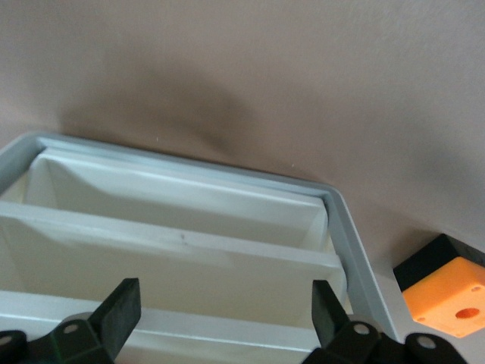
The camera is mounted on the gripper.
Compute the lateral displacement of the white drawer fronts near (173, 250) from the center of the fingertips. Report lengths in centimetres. Left 4.0 cm
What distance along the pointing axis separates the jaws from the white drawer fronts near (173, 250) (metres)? 0.046 m
